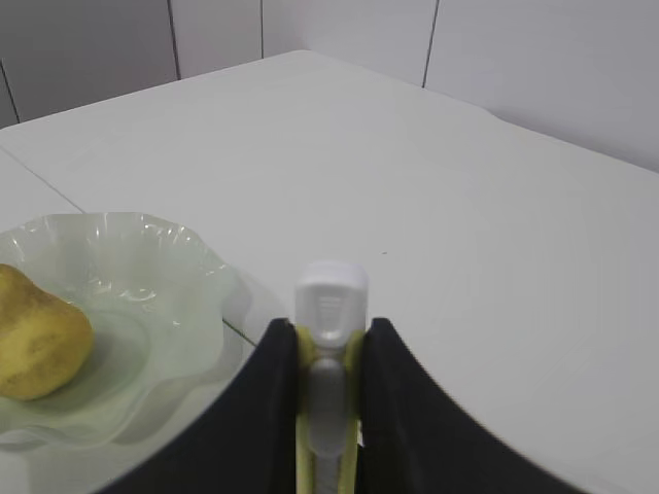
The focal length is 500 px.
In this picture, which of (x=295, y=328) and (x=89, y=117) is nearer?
(x=295, y=328)

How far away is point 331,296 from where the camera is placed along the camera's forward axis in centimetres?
10.5

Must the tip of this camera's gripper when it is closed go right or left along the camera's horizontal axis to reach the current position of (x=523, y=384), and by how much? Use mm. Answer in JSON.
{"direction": "right", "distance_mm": 144}

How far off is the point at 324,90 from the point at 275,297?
514 millimetres

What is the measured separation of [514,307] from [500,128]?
0.404 m

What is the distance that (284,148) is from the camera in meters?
0.673

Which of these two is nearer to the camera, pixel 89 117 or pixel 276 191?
pixel 276 191

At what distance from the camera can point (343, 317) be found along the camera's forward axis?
106mm

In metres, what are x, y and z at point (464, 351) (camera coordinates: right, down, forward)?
(0.106, 0.099, 0.402)

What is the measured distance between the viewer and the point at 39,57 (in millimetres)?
1079

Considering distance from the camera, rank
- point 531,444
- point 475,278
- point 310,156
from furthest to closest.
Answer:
point 310,156
point 475,278
point 531,444

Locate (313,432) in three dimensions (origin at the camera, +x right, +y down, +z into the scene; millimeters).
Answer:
(-4, 47, 115)

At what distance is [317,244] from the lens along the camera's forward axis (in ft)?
1.657

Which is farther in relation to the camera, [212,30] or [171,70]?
[171,70]

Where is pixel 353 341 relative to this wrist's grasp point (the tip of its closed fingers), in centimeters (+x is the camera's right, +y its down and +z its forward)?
(0.6, -0.1, -1.3)

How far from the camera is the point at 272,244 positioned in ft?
1.642

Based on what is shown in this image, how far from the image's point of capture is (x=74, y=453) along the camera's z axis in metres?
0.312

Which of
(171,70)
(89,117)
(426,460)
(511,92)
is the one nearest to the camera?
(426,460)

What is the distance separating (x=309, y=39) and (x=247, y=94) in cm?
27.2

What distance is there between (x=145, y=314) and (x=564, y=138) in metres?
0.658

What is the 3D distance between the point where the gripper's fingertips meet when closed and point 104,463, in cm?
26.0

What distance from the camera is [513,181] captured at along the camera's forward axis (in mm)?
635

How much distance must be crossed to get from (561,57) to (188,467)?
2.630ft

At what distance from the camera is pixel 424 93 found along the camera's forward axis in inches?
34.57

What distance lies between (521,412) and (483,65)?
60.6 centimetres

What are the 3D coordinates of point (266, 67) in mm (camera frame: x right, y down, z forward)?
(-121, -296, 936)

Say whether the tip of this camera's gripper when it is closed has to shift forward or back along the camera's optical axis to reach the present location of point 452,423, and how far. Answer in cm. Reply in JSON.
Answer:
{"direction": "back", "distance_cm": 4.6}
